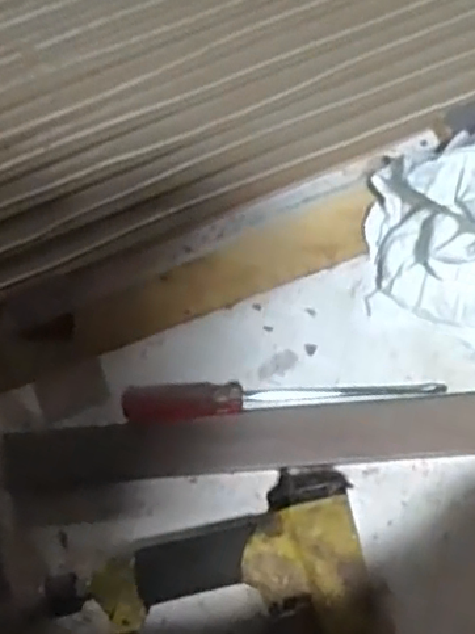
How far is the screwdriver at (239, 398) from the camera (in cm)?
55.7
